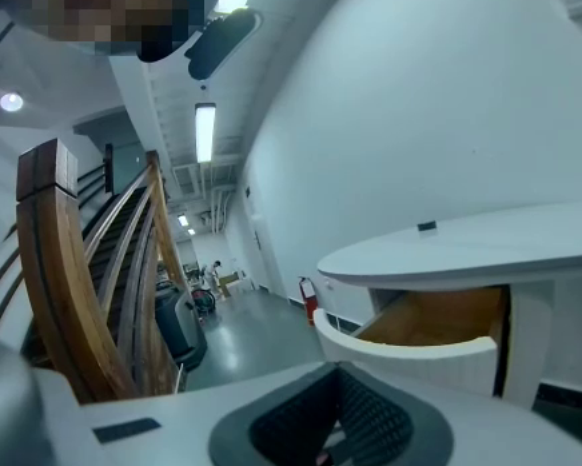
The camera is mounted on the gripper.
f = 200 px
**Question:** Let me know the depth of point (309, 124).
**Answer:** approx. 141 centimeters

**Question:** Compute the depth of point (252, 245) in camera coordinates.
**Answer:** approx. 380 centimeters

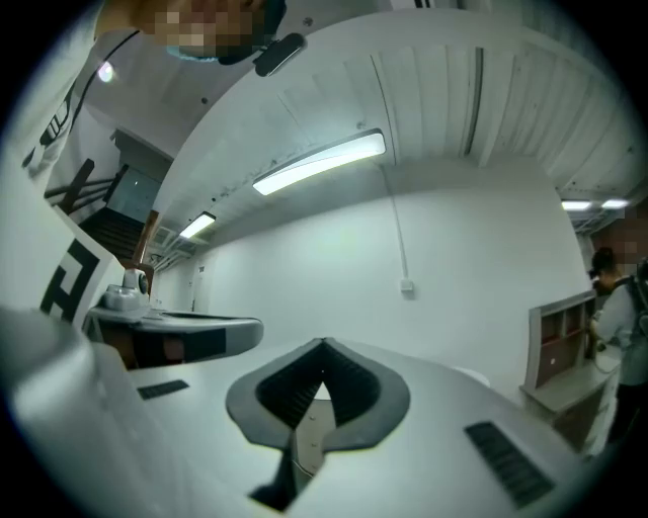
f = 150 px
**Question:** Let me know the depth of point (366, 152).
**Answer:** approx. 98 centimeters

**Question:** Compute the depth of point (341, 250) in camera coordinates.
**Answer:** approx. 146 centimeters

